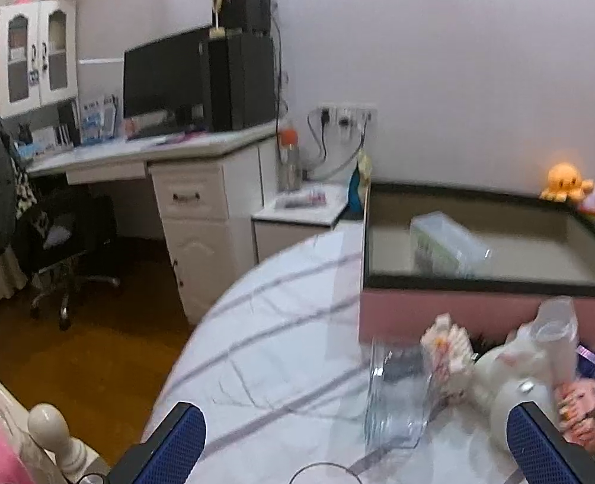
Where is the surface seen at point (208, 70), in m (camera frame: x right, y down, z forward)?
(-0.332, -0.620, 1.192)

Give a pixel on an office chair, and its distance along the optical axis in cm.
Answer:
(60,242), 144.1 cm

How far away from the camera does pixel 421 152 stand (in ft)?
4.525

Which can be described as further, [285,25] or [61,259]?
[61,259]

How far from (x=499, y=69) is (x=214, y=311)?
4.471ft

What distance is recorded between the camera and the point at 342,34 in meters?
1.299

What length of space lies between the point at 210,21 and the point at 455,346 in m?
1.767

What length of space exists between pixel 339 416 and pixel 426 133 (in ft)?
4.420

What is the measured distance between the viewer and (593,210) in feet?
3.257

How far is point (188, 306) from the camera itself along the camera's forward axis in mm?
1430

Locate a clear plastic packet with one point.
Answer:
[445, 245]

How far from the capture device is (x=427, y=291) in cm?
23.9

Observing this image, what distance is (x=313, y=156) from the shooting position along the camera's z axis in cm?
153.9

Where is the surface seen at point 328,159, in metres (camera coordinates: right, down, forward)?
(0.122, -0.352, 1.523)

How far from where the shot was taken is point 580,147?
109.3 centimetres

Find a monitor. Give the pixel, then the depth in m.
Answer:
(166, 82), 1.482 m

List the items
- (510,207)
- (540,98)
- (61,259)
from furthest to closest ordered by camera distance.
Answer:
(61,259)
(540,98)
(510,207)

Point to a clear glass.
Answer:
(397,402)

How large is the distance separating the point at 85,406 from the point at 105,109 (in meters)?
1.600

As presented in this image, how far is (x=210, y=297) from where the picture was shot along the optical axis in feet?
4.486

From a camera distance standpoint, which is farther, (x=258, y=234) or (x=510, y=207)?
(x=258, y=234)
